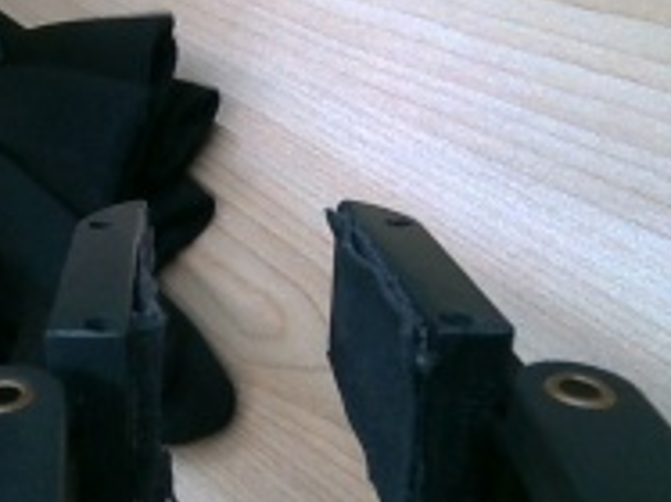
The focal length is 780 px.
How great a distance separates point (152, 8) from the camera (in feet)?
0.72

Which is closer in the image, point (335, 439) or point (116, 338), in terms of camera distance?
point (116, 338)

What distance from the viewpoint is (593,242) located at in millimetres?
165

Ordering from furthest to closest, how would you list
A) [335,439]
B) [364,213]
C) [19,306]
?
[19,306], [335,439], [364,213]

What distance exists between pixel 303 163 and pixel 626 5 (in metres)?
0.08

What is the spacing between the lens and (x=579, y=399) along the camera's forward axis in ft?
0.25

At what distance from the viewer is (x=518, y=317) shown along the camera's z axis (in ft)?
0.53

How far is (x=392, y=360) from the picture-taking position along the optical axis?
8.1cm

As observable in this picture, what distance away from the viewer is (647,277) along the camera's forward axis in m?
0.16

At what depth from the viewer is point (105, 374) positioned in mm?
70

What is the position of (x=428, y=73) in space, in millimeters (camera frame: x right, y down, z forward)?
(21, -42, 190)

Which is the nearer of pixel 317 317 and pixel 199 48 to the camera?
pixel 317 317

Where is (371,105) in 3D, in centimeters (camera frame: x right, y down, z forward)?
(0.8, -3.5, 18.9)

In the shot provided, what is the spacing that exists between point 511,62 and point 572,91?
1.5 centimetres

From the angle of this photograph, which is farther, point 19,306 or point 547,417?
point 19,306

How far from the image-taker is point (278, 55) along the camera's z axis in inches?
7.96

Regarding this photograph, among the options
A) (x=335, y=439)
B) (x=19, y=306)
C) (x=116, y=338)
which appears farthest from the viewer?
(x=19, y=306)

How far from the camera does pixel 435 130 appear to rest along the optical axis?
183 millimetres

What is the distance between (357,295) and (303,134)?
0.335ft

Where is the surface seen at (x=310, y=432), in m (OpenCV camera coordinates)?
(-0.006, 0.036, 0.159)

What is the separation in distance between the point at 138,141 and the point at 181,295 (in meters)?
0.04

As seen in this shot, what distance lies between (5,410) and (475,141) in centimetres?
13.5

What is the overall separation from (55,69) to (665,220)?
146mm
